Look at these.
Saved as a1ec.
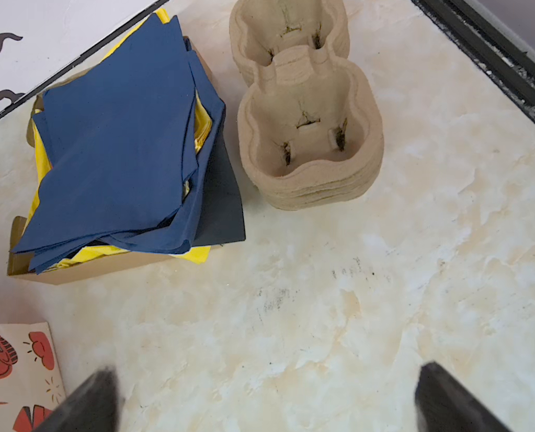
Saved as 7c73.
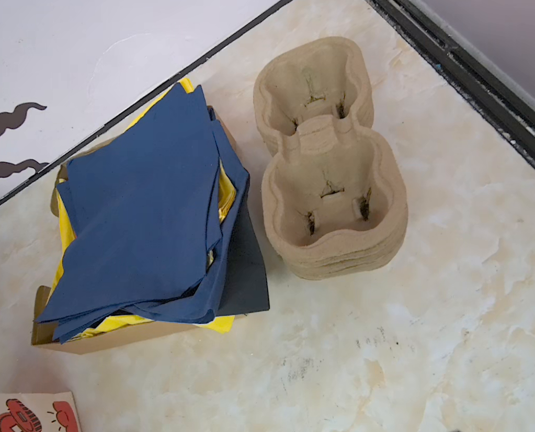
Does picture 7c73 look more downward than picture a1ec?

No.

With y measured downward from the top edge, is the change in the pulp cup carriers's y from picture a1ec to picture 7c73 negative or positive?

Positive.

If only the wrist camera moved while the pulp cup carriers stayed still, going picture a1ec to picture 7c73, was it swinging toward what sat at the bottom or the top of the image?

The top.

